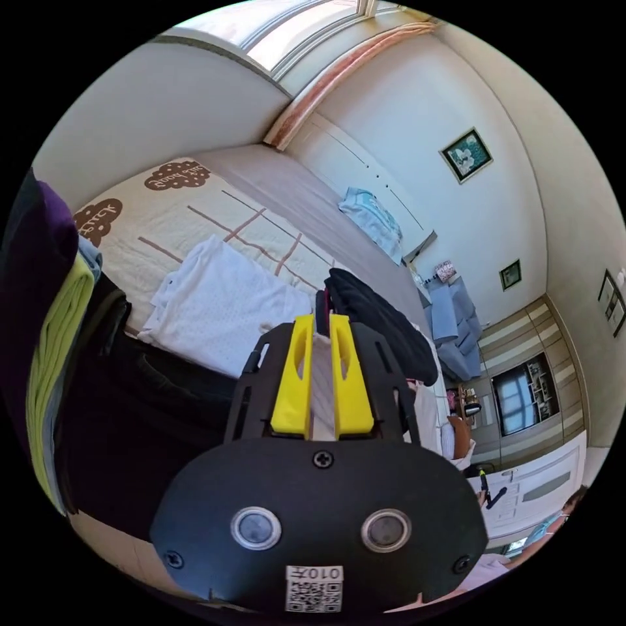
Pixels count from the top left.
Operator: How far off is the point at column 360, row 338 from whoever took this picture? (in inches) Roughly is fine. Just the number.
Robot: 4
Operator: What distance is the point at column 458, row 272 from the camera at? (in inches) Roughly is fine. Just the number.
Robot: 95
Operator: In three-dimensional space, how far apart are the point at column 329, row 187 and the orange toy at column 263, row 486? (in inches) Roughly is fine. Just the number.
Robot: can't see any orange toy
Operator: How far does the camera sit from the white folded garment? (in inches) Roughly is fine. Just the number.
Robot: 12
